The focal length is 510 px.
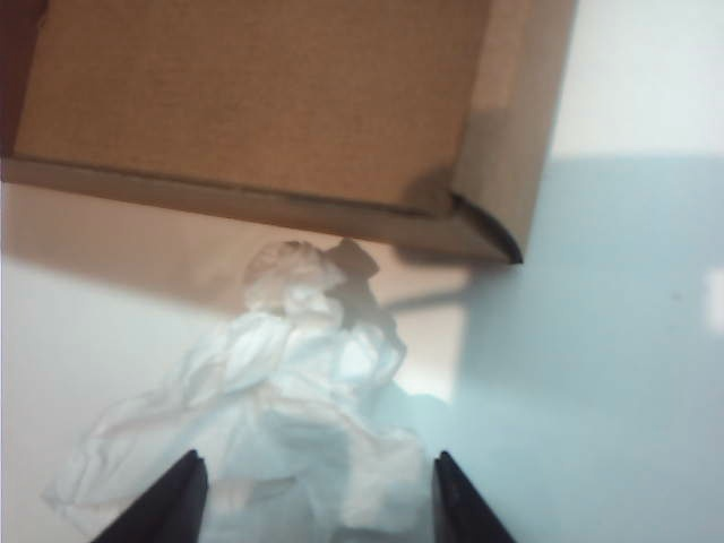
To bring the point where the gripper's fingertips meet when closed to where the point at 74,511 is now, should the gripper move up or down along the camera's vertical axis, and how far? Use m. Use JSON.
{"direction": "down", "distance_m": 0.022}

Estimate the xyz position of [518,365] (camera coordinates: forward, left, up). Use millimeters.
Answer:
(124, -36, -23)

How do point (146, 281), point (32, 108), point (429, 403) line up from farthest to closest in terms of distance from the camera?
point (32, 108) > point (146, 281) > point (429, 403)

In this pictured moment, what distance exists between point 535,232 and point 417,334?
39 millimetres

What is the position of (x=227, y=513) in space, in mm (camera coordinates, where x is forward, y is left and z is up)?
(123, 33, -58)

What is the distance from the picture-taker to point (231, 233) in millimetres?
163

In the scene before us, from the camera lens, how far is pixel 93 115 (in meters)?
0.188

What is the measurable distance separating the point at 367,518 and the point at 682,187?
10.3cm

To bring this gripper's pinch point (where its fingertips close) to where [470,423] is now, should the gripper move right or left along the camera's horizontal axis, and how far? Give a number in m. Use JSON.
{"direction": "right", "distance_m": 0.034}

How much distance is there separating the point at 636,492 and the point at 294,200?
0.096m

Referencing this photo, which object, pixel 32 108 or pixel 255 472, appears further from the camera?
pixel 32 108

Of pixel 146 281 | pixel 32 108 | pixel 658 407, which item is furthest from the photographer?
pixel 32 108

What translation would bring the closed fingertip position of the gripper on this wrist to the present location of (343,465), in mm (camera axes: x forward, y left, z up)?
(26, -3, -9)

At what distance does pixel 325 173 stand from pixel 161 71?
7.7 centimetres

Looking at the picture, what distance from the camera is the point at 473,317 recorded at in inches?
5.11

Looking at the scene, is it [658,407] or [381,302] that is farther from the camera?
[381,302]

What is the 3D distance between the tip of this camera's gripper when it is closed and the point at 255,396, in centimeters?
3.4

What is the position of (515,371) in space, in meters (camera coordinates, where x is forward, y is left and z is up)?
(0.125, -0.035, -0.025)

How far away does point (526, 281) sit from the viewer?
12.5cm

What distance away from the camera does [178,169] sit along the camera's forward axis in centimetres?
16.9

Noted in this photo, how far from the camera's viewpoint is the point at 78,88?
0.633 ft

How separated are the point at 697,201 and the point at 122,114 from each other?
177 mm

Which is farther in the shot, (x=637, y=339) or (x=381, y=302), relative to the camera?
(x=381, y=302)

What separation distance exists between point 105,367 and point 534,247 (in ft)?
0.484

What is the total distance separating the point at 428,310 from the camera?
135 millimetres

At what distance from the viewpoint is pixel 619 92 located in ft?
0.397

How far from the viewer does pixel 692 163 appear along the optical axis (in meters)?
0.114
